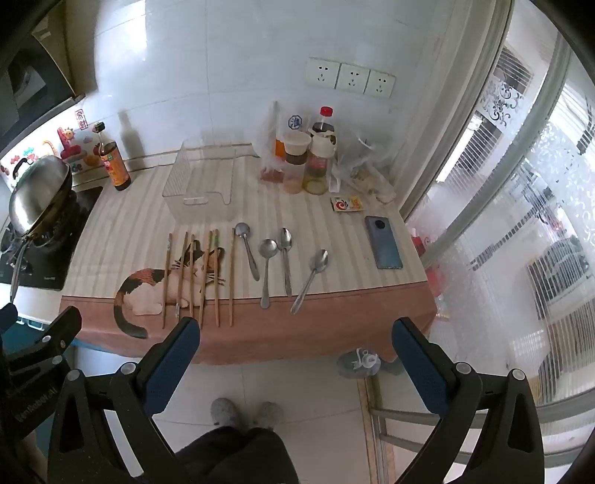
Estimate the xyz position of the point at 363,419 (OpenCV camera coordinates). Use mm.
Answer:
(353, 880, 952)

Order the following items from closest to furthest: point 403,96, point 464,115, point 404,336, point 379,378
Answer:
point 404,336 → point 464,115 → point 403,96 → point 379,378

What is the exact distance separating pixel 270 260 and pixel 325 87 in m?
0.502

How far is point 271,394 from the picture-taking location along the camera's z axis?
0.985 metres

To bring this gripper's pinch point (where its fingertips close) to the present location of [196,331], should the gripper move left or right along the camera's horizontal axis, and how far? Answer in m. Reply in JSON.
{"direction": "left", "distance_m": 0.053}

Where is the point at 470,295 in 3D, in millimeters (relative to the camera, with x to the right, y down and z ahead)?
(481, 116, 500)

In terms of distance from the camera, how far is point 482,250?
0.459m

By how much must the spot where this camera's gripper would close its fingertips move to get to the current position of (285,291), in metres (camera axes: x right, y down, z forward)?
(-0.025, 0.041, 0.340)

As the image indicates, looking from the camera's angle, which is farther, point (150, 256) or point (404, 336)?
point (150, 256)

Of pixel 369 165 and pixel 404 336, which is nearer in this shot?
pixel 404 336

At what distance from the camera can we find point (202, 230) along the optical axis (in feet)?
1.719

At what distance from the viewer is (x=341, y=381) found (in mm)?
1065

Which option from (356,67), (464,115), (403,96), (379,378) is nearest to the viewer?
(464,115)

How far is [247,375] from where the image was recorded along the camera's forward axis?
102.2 centimetres

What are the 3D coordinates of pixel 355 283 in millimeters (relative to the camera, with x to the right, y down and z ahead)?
(128, 67, 498)

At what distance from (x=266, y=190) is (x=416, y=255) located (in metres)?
0.449

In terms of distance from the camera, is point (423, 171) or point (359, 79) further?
point (423, 171)

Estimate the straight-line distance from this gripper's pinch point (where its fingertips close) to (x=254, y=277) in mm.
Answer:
359

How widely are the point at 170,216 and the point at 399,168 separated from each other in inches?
27.69

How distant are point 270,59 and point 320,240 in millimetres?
496

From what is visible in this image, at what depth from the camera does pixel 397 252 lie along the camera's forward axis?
549mm

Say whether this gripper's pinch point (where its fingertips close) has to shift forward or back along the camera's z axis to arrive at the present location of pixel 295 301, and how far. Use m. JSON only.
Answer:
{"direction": "forward", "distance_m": 0.330}

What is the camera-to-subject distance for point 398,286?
0.509m

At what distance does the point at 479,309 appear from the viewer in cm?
46.3

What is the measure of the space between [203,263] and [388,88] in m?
0.703

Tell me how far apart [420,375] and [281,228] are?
47.0cm

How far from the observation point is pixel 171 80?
416mm
